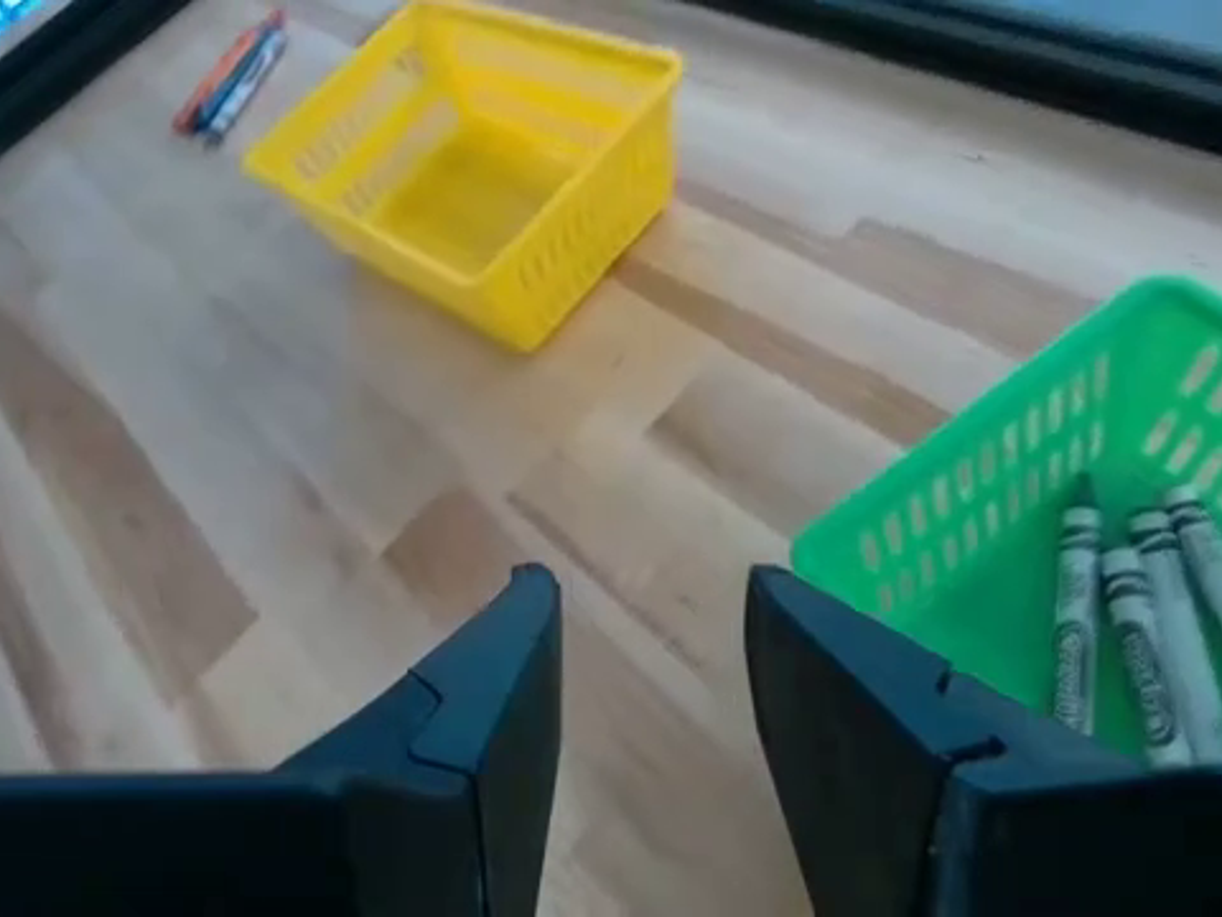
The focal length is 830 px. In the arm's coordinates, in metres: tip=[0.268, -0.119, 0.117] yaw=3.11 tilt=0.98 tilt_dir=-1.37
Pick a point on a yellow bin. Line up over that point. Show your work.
Yellow bin: at (472, 156)
Where the gripper would land: (794, 788)
Error right in the image ≈ -0.107 m
Error up in the image ≈ 0.279 m
Image right, in the arm's axes = (cos(yaw), sin(yaw)) = (cos(3.11), sin(3.11)) = (-1.000, 0.032)
Image up, in the arm's axes = (-sin(yaw), cos(yaw)) = (-0.032, -1.000)
Move = error right * image right + error up * image up = -0.107 * (-1.000, 0.032) + 0.279 * (-0.032, -1.000) = (0.098, -0.282) m
New position = tip + move = (0.268, -0.119) + (0.098, -0.282) = (0.366, -0.401) m
Distance to move = sqrt(0.098^2 + (-0.282)^2) = 0.299 m
Lined up before the move (within 0.02 m)? 0.299 >= 0.02, so no
